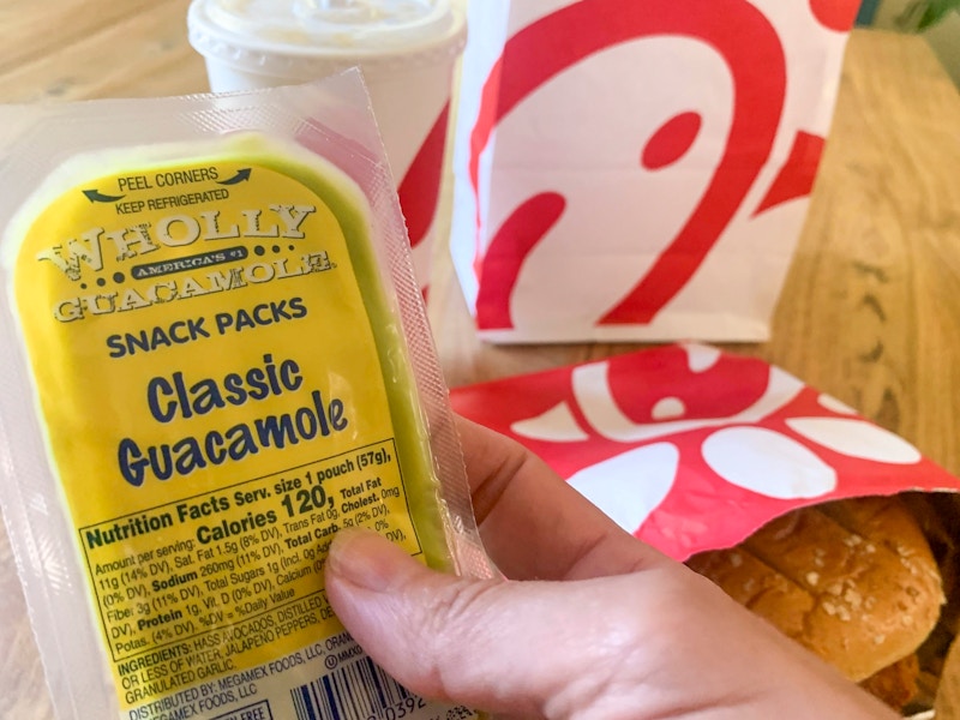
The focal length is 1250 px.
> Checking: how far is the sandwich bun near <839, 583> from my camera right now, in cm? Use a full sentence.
In camera coordinates, the sandwich bun near <839, 583> has a depth of 47.4 centimeters.
